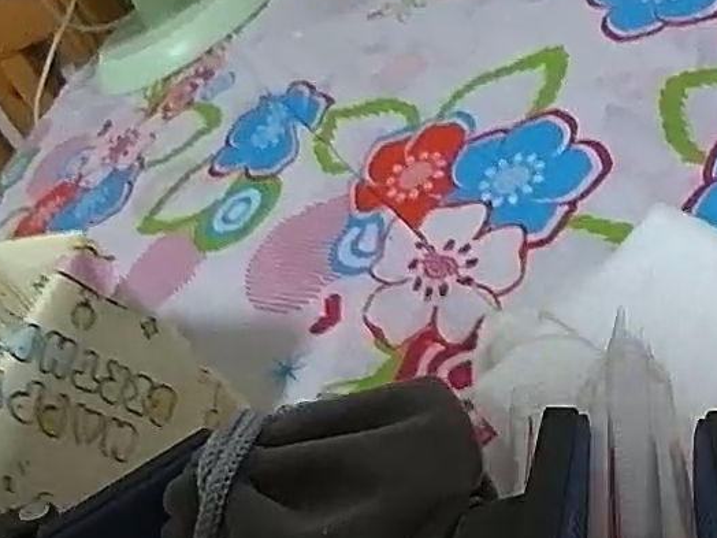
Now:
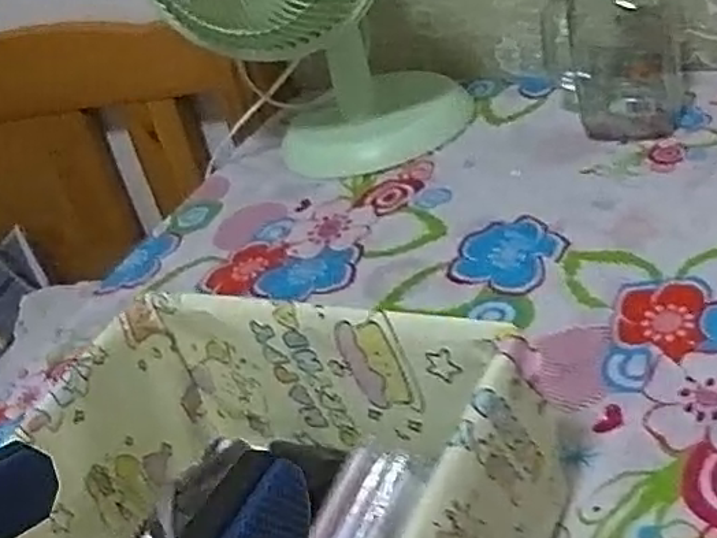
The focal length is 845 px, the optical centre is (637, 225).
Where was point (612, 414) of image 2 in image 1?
[331, 307]
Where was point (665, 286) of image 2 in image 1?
[422, 131]
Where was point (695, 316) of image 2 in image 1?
[448, 162]
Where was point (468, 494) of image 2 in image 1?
[5, 466]
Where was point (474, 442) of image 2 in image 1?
[5, 397]
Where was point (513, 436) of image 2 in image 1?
[91, 375]
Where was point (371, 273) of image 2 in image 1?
[144, 186]
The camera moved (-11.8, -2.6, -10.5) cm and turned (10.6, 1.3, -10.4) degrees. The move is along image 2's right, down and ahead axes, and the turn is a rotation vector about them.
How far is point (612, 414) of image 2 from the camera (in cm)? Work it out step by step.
Same point in image 1: (331, 307)
Lens distortion: too large to triangulate
Depth by eye: about 39.6 cm
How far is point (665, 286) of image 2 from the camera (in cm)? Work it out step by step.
Same point in image 1: (422, 131)
Lens distortion: small
With the camera's turn undone = (422, 131) rotated by (-10.6, -1.3, 10.4) degrees = (410, 248)
Disparity in x = 410 - 665 = -255 px
Pixels from centre = 410 - 637 = -227 px
Depth = (focal length * move right - pixels from centre * move ahead) / disparity = (845 * (-11.8) - (-227) * (-10.5)) / (-255) = (-9971 - 2383.5) / (-255) = -12354.5 / (-255) = 48.4 cm
